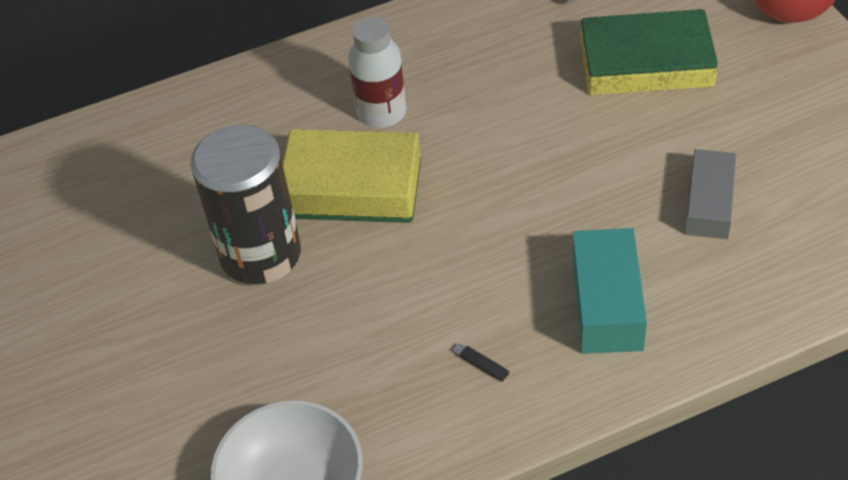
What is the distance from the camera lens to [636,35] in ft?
3.800

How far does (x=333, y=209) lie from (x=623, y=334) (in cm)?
26.0

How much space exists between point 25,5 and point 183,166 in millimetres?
1584

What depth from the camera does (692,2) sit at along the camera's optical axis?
122.1cm

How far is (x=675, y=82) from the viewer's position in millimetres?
1145

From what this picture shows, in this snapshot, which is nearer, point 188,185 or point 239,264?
point 239,264

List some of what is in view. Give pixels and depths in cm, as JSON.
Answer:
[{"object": "can", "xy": [247, 203], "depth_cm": 97.0}, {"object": "sponge", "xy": [352, 175], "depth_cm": 107.1}]

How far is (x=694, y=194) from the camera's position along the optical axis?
41.29 inches

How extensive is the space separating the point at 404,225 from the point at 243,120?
0.191 metres

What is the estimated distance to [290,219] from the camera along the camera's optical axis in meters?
1.023

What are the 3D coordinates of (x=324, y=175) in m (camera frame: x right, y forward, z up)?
(-0.080, 1.073, 0.052)

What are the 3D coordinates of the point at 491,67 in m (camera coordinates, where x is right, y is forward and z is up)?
(0.060, 1.186, 0.154)

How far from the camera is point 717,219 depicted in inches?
40.63

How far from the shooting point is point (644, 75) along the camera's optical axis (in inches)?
44.80

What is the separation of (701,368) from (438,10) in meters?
0.447

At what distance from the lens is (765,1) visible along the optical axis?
1165mm

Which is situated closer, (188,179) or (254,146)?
(254,146)

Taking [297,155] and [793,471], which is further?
[793,471]
